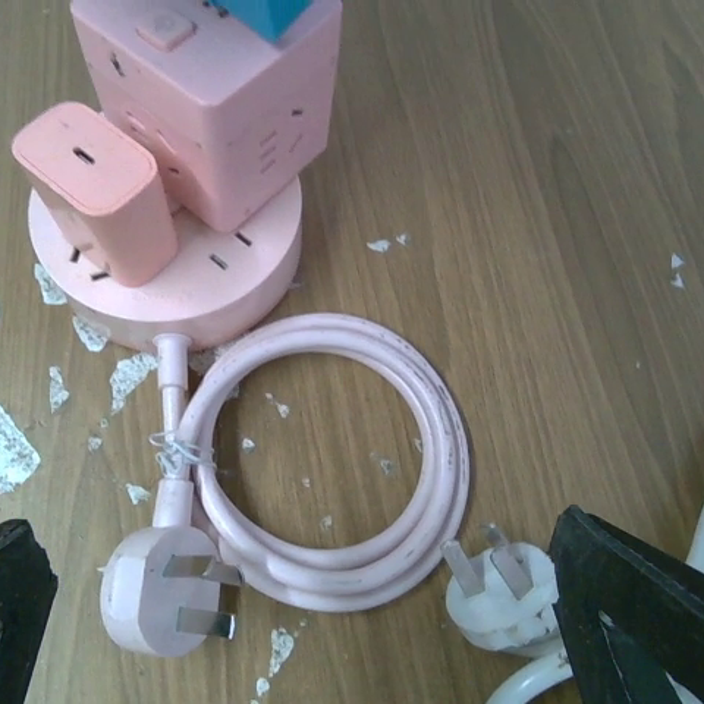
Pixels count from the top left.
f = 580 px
**Question:** how far away is the pink socket block @ (99, 184) from the camera in this shot
(Unit: millimeters)
**Answer:** Estimated at 163 mm.

**Question:** How long is the pink socket block @ (99, 184) in millimeters?
**Answer:** Somewhere around 59 mm.

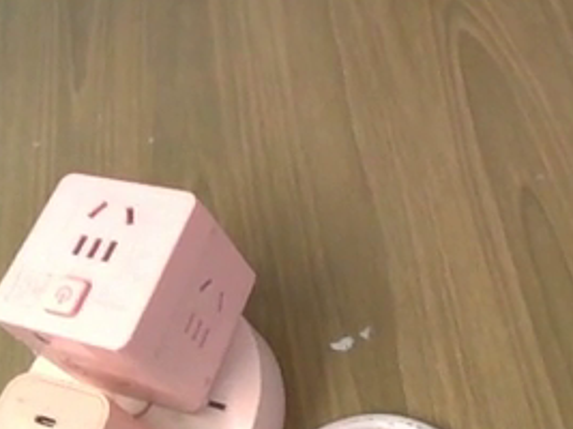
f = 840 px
**Question:** how far away is the pink cube socket @ (125, 288) from the camera in this shot
(Unit: millimeters)
**Answer:** Estimated at 271 mm.

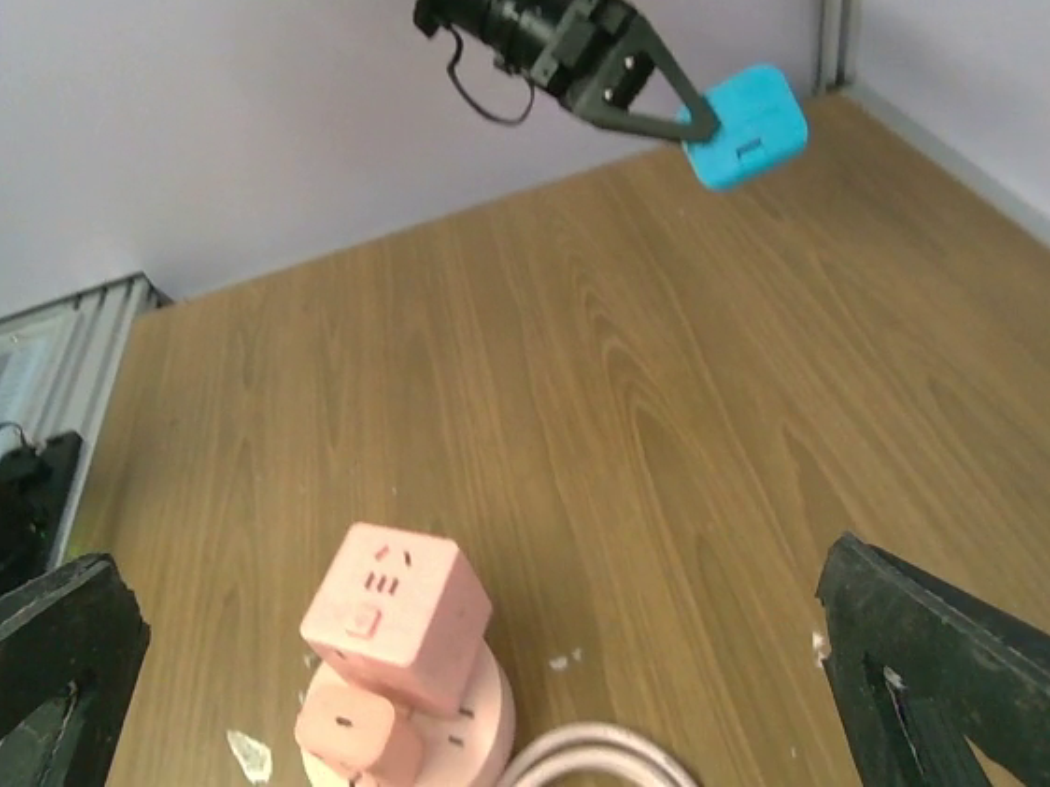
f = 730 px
**Question:** how far away is the plug @ (397, 617) from the camera in this shot
(Unit: millimeters)
**Answer:** Estimated at 312 mm.

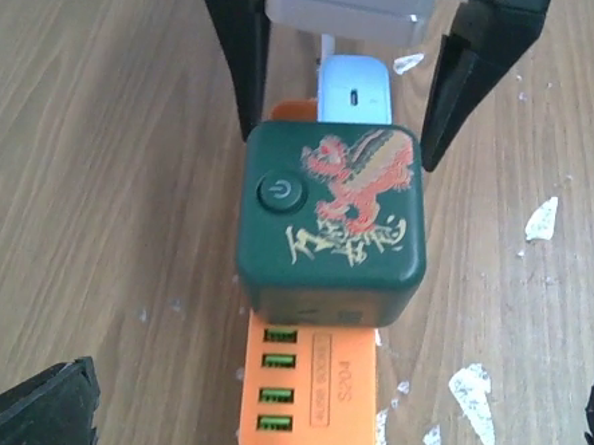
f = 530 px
**Question:** how far away is the dark green block from the camera in this shot
(Unit: millimeters)
**Answer:** Estimated at 152 mm.

